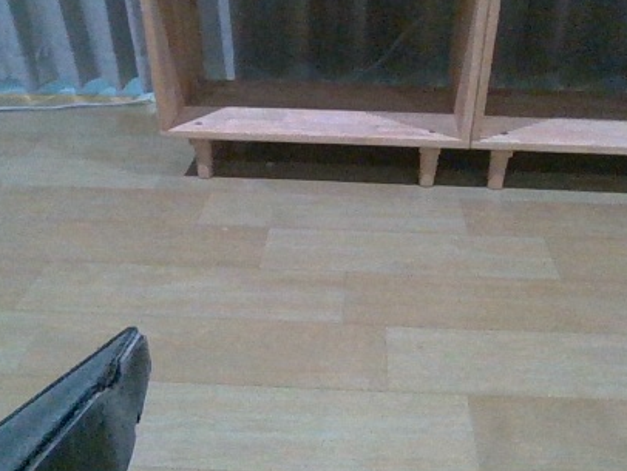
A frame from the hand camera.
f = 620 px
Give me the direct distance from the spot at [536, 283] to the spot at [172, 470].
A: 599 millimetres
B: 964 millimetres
A
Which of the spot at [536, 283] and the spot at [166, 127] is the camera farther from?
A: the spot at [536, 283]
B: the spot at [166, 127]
B
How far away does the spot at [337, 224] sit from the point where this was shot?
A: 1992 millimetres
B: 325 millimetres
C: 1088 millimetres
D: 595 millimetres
C
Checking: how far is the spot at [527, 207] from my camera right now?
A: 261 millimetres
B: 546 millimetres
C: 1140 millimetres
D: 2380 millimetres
C
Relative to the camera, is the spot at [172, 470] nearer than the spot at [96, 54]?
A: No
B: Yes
B
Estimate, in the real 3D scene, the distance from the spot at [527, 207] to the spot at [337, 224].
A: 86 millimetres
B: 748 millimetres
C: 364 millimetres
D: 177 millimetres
C
